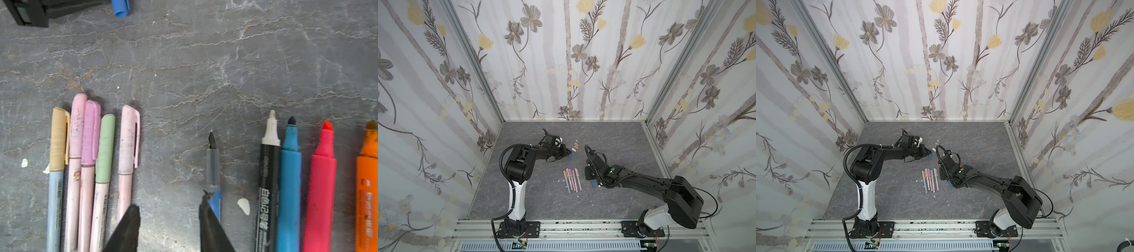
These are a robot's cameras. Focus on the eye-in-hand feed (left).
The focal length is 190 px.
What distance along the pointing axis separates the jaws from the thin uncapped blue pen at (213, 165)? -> That'd be 66 mm.
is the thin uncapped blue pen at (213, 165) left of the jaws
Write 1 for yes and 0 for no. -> 0
